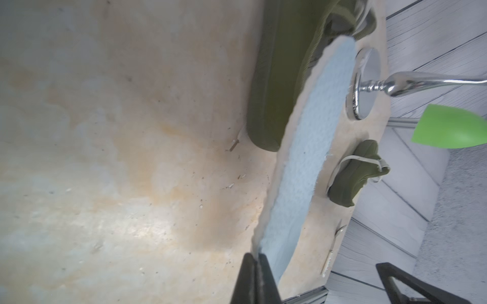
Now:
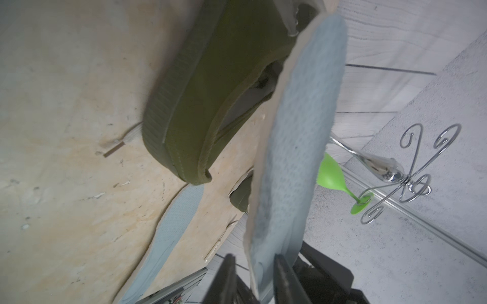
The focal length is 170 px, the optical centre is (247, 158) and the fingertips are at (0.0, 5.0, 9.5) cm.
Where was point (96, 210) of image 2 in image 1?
[231, 198]
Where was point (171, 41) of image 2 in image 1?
[251, 56]
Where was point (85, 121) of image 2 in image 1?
[217, 128]
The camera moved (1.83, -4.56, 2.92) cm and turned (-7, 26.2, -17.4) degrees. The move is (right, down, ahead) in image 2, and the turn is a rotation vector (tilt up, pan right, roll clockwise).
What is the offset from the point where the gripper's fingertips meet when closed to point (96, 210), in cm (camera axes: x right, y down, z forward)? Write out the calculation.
Match in image 1: (231, 198)
Lens distortion: small
Corrected for the turn = (231, 198) rotated by (7, -26.2, 17.4) degrees = (134, 161)
Disparity in y = 161 - 210 = -49 px
Pixels from centre = 161 - 158 = 3 px
Depth = (focal length · move down - pixels from centre · move ahead) / disparity = (170 · (-4.56) - 3 · 2.92) / (-49) = (-775.2 - 8.76) / (-49) = -783.96 / (-49) = 16.0 cm
Right of the camera ≈ -14.3 cm
Down from the camera ≈ 4.6 cm
Offset = (right, down, depth) - fingertips = (-14.3, 4.6, 16.0) - (0.0, 5.0, 9.5) = (-14.3, -0.4, 6.5) cm
Between the fingers? no
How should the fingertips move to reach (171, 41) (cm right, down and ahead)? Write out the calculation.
Match in image 1: (251, 56)
Lens distortion: small, but non-square pixels can throw off triangulation
Depth ≈ 13.4 cm
Right of the camera ≈ -6.0 cm
Down from the camera ≈ -8.6 cm
Offset = (right, down, depth) - fingertips = (-6.0, -8.6, 13.4) - (0.0, 5.0, 9.5) = (-6.0, -13.6, 3.9) cm
Between the fingers? no
